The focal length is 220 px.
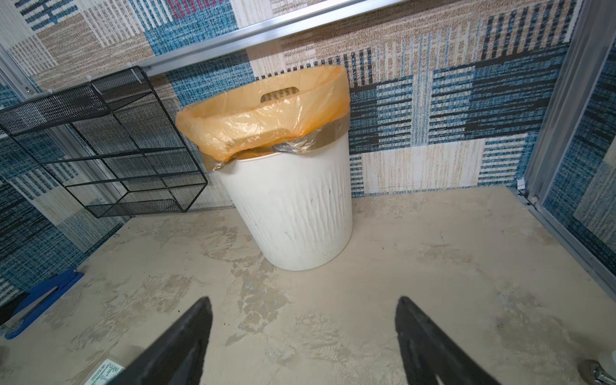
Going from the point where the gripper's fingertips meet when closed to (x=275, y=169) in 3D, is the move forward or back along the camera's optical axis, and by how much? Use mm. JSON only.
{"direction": "forward", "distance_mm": 196}

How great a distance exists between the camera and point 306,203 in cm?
33.3

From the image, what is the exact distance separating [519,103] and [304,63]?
41.9 centimetres

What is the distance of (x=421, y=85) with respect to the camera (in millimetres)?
428

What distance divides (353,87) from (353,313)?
0.40m

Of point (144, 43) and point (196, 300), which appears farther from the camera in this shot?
point (144, 43)

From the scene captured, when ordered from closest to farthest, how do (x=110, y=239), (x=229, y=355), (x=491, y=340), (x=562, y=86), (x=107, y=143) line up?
(x=491, y=340) → (x=229, y=355) → (x=562, y=86) → (x=107, y=143) → (x=110, y=239)

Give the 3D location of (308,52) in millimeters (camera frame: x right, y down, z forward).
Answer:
(8, -256, 432)

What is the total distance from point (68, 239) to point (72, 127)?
31.3 centimetres

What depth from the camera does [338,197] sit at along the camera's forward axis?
0.37m

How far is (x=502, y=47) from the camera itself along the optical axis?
0.37 meters

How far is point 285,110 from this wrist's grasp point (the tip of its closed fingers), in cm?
20.3

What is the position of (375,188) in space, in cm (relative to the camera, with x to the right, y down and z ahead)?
(18.4, -0.2, 56.5)

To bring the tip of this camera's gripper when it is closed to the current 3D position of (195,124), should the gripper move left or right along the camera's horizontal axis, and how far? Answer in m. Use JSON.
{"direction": "left", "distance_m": 0.133}

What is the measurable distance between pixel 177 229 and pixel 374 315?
0.58 metres

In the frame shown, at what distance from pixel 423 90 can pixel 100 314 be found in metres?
0.80

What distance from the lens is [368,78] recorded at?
438 mm

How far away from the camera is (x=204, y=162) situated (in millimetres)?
295

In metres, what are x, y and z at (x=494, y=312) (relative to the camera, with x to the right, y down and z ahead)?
(0.264, 0.159, 0.302)

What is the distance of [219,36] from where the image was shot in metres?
0.41

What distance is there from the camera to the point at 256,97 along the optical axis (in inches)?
18.55

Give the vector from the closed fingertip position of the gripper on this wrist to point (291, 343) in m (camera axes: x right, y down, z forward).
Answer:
(-0.018, 0.168, 0.235)

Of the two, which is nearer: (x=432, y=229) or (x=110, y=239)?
(x=432, y=229)

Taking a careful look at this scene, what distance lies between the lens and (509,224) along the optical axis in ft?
1.32

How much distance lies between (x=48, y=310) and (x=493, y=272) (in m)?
0.92

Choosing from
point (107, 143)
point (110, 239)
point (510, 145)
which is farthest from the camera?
point (110, 239)

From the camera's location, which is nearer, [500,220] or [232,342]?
[232,342]
